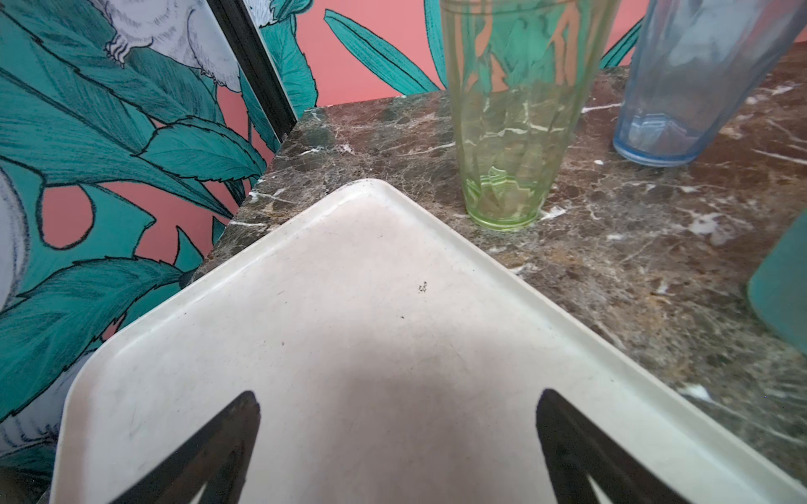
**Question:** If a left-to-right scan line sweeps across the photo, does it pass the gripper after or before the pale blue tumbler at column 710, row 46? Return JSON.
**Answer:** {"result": "before"}

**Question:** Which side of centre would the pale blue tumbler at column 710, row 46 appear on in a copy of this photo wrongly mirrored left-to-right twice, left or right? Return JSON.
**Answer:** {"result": "right"}

